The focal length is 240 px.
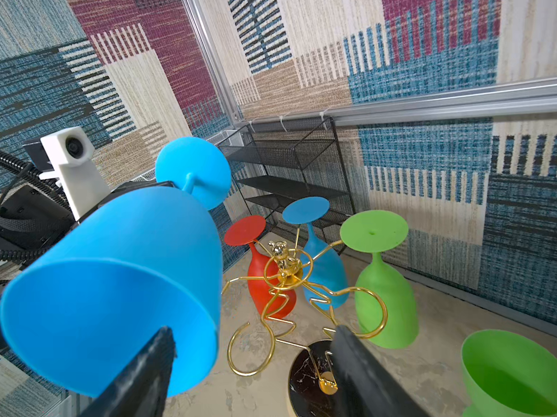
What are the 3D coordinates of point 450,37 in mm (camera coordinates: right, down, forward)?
(237, -223, 358)

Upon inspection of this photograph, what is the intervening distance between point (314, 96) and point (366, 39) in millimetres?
153

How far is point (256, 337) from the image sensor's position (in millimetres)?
587

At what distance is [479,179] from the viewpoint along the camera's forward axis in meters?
0.44

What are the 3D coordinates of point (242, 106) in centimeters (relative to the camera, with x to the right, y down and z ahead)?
(-11.9, -30.8, 76.0)

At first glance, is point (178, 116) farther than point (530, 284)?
Yes

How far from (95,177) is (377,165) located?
20.74 inches

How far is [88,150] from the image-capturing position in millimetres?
226

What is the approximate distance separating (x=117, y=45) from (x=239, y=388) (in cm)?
81.5

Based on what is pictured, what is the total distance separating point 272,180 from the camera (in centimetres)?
75.0

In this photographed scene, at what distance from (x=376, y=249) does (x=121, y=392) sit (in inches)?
10.64

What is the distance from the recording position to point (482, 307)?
53.3 cm

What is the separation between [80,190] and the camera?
0.23 m

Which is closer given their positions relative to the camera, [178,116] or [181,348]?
[181,348]

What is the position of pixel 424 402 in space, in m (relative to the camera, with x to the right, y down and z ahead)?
(0.231, 0.293, 0.415)

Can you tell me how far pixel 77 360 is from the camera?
113mm

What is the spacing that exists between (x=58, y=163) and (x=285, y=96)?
519mm

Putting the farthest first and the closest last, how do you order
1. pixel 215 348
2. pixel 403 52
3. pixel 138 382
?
1. pixel 403 52
2. pixel 215 348
3. pixel 138 382

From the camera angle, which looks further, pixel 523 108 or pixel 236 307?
pixel 236 307

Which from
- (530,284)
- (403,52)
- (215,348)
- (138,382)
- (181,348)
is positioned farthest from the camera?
(530,284)

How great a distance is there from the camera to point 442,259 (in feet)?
1.86

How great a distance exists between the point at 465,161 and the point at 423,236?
0.616 feet

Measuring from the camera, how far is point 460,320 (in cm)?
49.9
